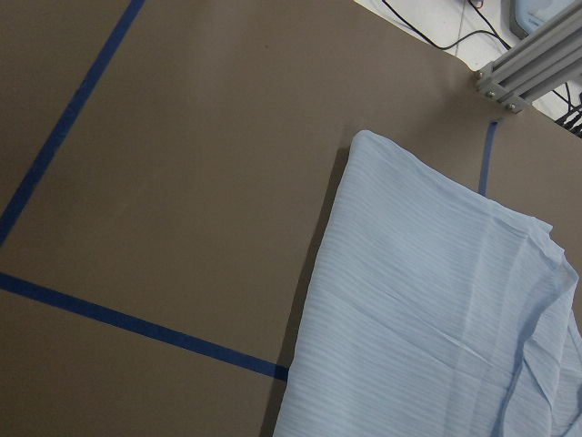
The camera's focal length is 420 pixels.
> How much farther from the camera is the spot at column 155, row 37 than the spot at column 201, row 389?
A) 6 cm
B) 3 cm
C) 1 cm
A
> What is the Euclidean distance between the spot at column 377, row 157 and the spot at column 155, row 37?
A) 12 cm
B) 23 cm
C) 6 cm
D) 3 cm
B
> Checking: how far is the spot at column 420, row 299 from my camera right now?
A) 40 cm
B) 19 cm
A
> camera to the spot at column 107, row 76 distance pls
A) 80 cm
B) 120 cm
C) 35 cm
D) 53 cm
C
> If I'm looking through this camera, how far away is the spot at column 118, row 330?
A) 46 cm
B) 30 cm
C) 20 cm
B
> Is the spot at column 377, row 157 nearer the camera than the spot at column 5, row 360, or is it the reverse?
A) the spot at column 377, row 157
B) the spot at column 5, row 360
B
